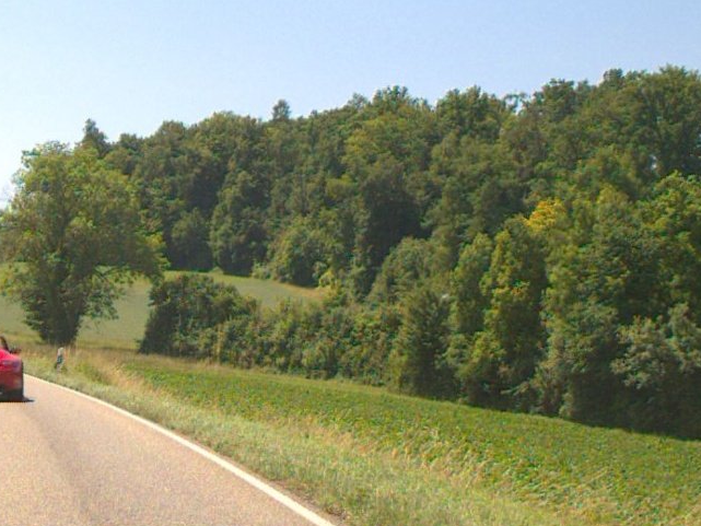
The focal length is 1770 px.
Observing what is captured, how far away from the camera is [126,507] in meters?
14.7

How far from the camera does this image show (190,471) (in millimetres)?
18362

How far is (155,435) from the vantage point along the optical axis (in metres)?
24.4

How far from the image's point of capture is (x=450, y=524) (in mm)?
12850

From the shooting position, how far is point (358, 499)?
14.9m

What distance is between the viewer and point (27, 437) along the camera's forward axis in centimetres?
2310
